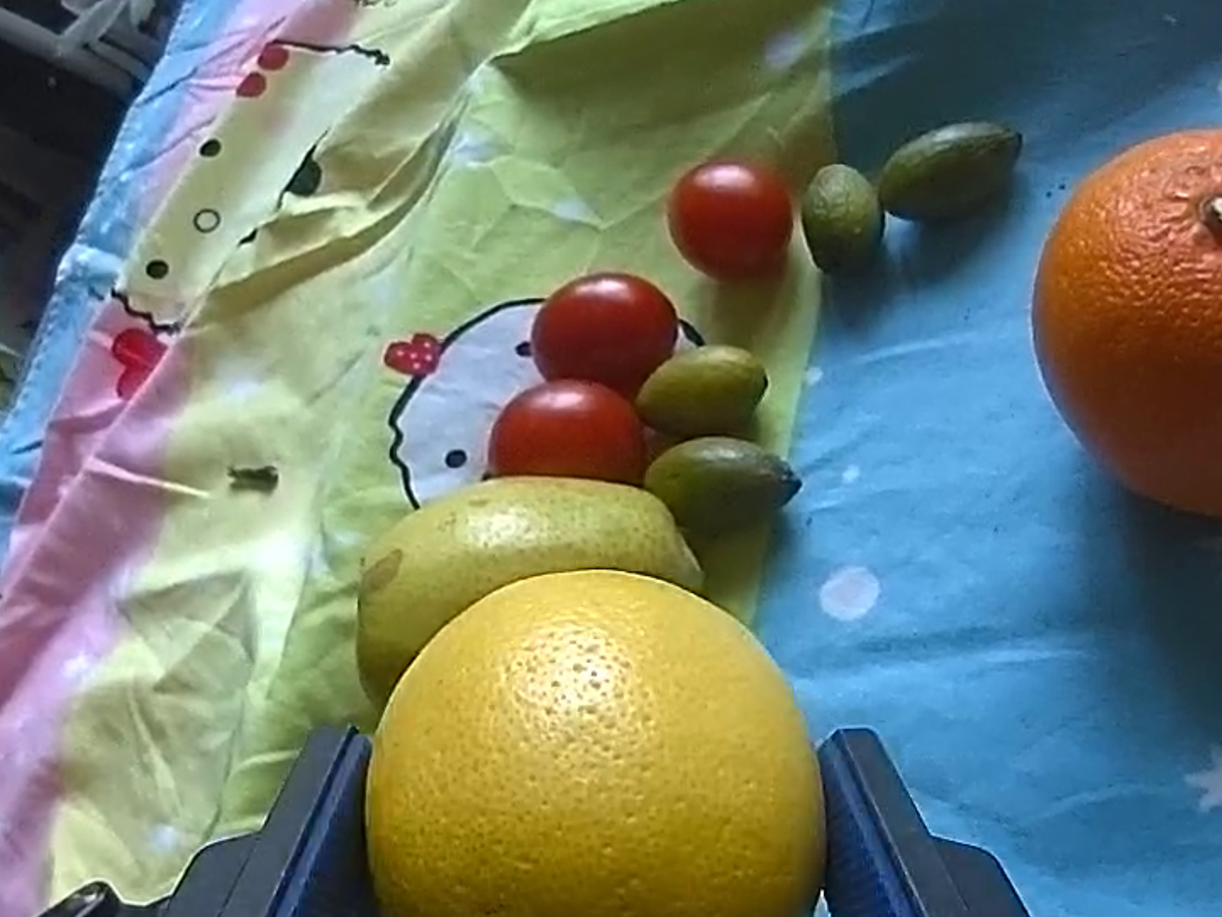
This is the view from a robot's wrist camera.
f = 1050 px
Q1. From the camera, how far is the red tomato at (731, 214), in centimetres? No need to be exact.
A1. The depth is 23 centimetres.

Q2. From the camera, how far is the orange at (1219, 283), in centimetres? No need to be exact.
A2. The depth is 12 centimetres.

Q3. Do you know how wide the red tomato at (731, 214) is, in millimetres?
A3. Somewhere near 28 millimetres.

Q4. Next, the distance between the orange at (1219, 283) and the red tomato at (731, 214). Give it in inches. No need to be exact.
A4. Somewhere around 5 inches.

